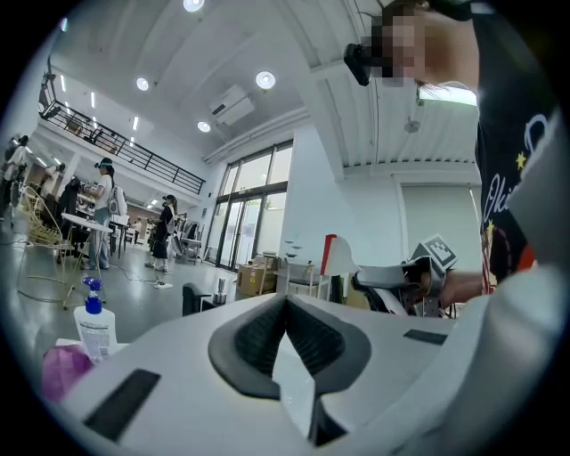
(1) distance camera the surface at (186, 198)
No need to be exact.
Solution: 4.9 meters.
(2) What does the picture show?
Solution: A gripper's view of a large white room with people standing around, a pump bottle nearby and a person close on the right.
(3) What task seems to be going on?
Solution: Unclear; the gripper isn't visibly holding anything.
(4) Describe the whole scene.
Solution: A wide fisheye view shows a bright, high-ceilinged indoor space with white walls, tall windows and a railed upper level. A white surface and dark gripper jaws fill the foreground, with a white pump bottle with a blue top and something purple at the left. Several people stand in the background on the left, and a person in dark clothing is close by on the right.
(5) i need the depth for the surface at (362, 257)
No need to be exact.
Solution: 2.0 meters.
(6) Estimate the camera's range to the point at (337, 258). No need to be exact.
Solution: 0.2 meters.
